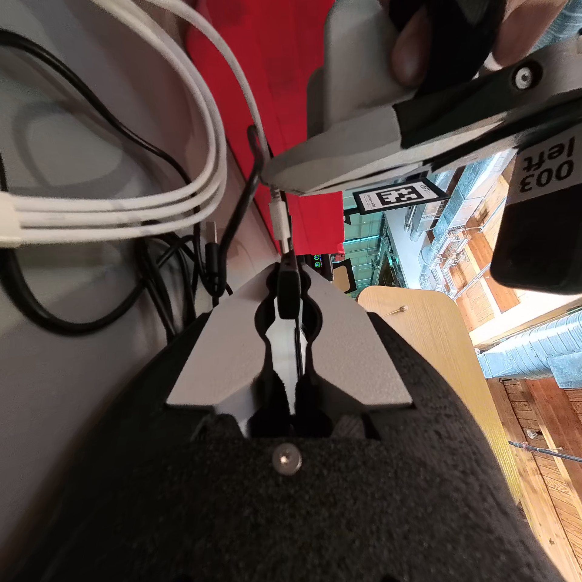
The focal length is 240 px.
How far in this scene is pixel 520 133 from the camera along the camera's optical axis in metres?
0.104

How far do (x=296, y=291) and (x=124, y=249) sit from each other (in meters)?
0.067

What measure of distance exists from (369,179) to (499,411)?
18.902 ft

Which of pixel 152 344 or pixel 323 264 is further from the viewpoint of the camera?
pixel 323 264

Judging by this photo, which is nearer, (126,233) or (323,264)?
(126,233)

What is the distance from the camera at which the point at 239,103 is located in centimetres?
20.1

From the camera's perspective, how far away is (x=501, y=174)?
317.7 cm

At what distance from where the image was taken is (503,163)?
2.934 m

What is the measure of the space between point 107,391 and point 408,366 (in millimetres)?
93

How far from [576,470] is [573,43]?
187.33 inches

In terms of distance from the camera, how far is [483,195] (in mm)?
3436

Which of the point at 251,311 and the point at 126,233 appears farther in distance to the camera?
the point at 251,311

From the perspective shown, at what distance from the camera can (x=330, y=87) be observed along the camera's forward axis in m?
0.091

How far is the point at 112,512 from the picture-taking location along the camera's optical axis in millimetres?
43

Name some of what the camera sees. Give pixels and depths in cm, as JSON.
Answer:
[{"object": "grey table", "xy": [63, 393], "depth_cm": 6.4}, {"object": "white plug", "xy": [279, 220], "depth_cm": 11.6}, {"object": "hub", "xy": [288, 296], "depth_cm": 9.6}]

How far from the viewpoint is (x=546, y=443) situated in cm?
337.8

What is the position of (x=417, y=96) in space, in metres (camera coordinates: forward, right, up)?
(0.092, 0.048, 0.073)

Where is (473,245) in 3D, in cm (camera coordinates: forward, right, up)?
(418.1, 311.7, 77.1)
